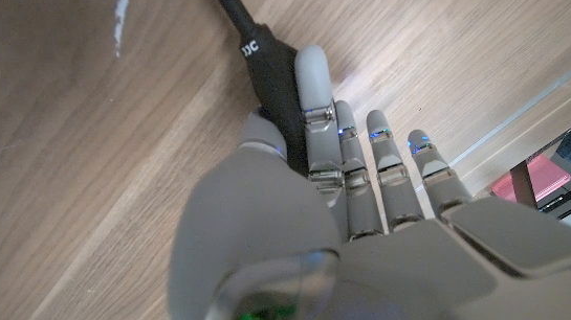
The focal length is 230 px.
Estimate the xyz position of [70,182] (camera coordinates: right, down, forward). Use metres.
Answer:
(-0.134, 0.014, 0.158)

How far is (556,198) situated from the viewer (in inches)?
55.18

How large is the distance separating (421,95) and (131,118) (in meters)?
0.233

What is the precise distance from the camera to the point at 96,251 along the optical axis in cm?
20.7

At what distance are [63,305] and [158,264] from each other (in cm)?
9.3

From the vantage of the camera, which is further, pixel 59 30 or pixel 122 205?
pixel 122 205

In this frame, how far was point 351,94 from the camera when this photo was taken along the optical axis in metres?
0.187

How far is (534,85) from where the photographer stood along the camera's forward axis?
0.276m

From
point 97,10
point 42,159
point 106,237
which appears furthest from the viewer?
point 106,237

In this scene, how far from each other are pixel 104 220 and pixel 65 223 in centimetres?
2.1

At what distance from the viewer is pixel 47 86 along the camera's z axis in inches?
4.82

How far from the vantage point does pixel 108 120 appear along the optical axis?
5.56 inches

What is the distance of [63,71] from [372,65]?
7.07 inches

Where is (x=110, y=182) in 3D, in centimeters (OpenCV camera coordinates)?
(-11.7, 1.5, 16.8)

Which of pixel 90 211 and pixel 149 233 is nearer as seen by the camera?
pixel 90 211

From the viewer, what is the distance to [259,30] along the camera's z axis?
4.36 inches

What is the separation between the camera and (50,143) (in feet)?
0.458
